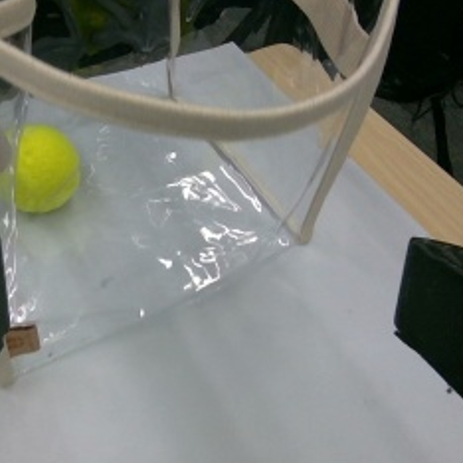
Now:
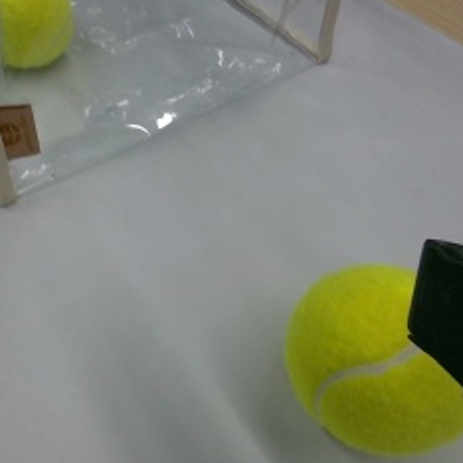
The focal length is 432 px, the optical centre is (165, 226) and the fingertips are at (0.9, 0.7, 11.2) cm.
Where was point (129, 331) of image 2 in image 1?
out of view
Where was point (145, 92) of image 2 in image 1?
[141, 262]
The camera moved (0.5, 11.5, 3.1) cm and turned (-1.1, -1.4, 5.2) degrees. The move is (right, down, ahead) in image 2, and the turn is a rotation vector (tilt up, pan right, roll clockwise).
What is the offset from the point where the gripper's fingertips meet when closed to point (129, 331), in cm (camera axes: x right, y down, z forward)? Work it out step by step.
Match in image 1: out of view, so can't triangulate
Depth: about 20.1 cm
Right of the camera = (x - centre x) * depth / focal length = (129 - 165) * 20.1 / 432 = -1.7 cm
Down from the camera = (y - centre y) * depth / focal length = (331 - 226) * 20.1 / 432 = 4.9 cm
From the fingertips = (right, down, depth) - fingertips = (-1.7, 4.9, 20.1) - (0.9, 0.7, 11.2) = (-2.6, 4.2, 8.9) cm
Would the fingertips close on that exact spot? no
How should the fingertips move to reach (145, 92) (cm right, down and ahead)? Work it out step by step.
Match in image 1: (141, 262)
Lens distortion: small
Without the rotation = (141, 262) rotated by (1.1, 1.4, -5.2) degrees = (155, 255)
Shift in y = 255 - 92 = 163 px
Pixels from centre = 255 - 226 = 29 px
Depth = (focal length * move down - pixels from centre * move ahead) / shift = (432 * 11.5 - 29 * 3.1) / 163 = (4968 - 89.9) / 163 = 4878.1 / 163 = 29.9 cm
Right of the camera = (x - centre x) * depth / focal length = (145 - 165) * 29.9 / 432 = -1.4 cm
Down from the camera = (y - centre y) * depth / focal length = (92 - 226) * 29.9 / 432 = -9.3 cm
From the fingertips = (right, down, depth) - fingertips = (-1.4, -9.3, 29.9) - (0.9, 0.7, 11.2) = (-2.3, -10.0, 18.7) cm
Would the fingertips close on that exact spot? no
